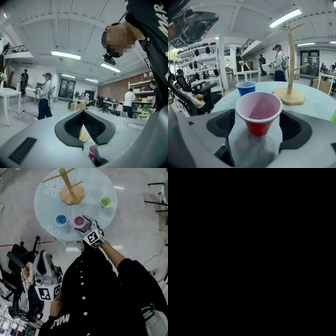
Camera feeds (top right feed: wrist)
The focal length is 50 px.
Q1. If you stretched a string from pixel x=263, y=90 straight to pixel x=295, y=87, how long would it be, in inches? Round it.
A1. ~9 inches

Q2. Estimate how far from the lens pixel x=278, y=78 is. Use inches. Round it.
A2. ~61 inches

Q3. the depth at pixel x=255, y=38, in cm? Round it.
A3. ~268 centimeters

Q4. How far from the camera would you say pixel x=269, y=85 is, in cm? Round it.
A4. ~41 centimeters

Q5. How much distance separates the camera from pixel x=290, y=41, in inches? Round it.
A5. ~6 inches

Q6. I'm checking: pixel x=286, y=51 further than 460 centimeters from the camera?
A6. Nope

